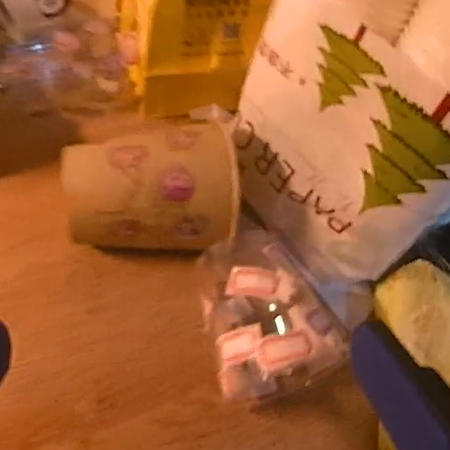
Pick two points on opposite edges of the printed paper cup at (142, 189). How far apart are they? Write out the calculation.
Real size ~ 8.4 cm
Endpoints: (63, 196), (238, 181)
Apparent size = sqrt((238 - 63)**2 + (196 - 181)**2) = 176 px
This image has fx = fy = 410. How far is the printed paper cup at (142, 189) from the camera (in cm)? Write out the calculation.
Distance from the camera = focal length * real size / apparent size = 410 * 8.4 / 176 = 19.6 cm
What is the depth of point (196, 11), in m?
0.241
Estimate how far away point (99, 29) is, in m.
0.268
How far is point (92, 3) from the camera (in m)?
0.305
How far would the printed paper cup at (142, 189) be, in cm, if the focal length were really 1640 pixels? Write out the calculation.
Distance from the camera = focal length * real size / apparent size = 1640 * 8.4 / 176 = 78.3 cm
